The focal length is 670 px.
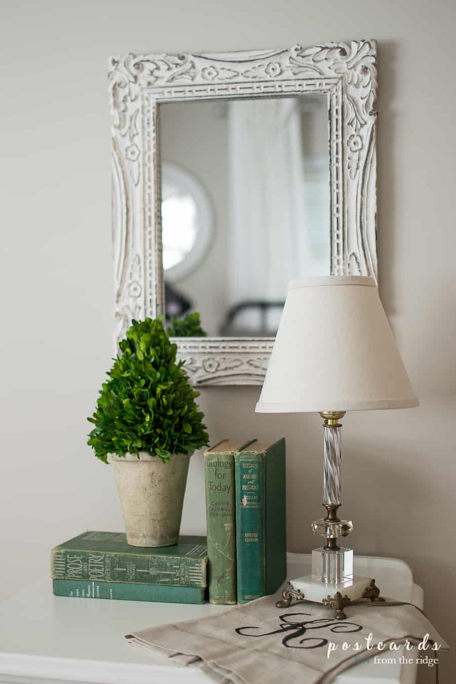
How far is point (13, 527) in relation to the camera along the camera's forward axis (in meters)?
1.58

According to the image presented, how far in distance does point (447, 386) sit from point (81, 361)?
2.64ft

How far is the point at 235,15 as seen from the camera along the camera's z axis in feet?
4.79

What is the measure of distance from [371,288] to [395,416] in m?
0.40

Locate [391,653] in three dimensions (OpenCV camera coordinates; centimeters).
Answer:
(23, 44, 96)

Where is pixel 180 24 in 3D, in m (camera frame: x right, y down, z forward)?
(-0.11, -0.70, 1.48)

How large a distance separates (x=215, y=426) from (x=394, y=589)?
493 mm

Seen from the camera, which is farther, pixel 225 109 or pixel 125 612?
pixel 225 109

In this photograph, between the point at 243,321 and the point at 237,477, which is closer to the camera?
the point at 237,477

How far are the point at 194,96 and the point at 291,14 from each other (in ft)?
0.88

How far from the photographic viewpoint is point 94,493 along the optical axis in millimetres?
1546

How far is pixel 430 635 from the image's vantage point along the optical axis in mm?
1008

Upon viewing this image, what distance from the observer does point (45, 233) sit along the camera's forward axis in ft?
5.11

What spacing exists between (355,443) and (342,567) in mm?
348

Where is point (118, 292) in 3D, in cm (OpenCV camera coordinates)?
(-24, -11, 150)

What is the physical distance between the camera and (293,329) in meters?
1.09

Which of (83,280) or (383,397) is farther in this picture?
(83,280)

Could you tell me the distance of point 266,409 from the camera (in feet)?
3.57

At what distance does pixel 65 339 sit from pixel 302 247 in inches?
22.9

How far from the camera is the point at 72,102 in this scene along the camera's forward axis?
1.53m

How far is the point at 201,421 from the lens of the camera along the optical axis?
1483 mm
